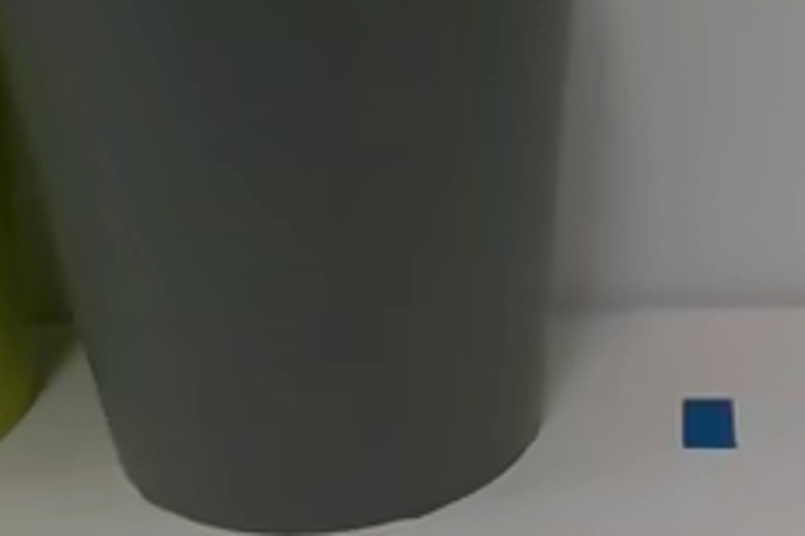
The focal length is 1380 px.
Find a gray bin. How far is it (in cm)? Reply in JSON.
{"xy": [302, 155], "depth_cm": 38.5}
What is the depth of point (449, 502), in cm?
46.3
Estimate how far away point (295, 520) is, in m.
0.45
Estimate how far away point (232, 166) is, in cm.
38.4
